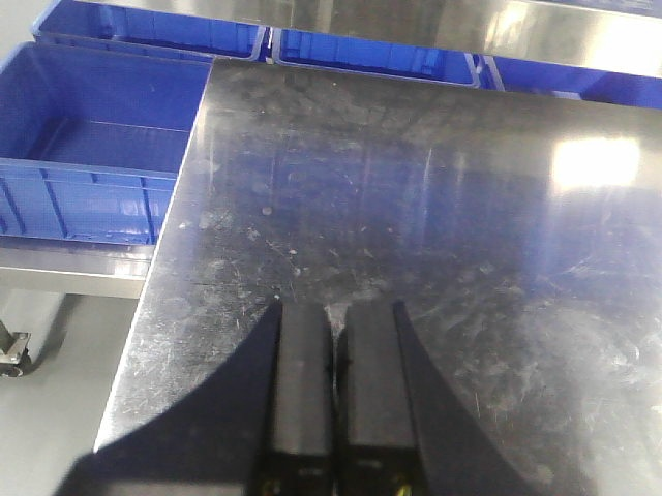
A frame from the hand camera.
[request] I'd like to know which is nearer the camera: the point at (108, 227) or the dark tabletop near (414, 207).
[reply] Closer: the dark tabletop near (414, 207)
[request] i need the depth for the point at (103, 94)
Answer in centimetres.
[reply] Looks like 100 centimetres.
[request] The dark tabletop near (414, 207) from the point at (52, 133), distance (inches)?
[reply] About 34 inches apart.
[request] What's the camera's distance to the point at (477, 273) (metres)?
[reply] That's 0.37 metres.
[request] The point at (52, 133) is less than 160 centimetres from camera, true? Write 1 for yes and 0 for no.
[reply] 1
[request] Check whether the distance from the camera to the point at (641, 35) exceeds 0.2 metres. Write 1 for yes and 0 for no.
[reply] 1
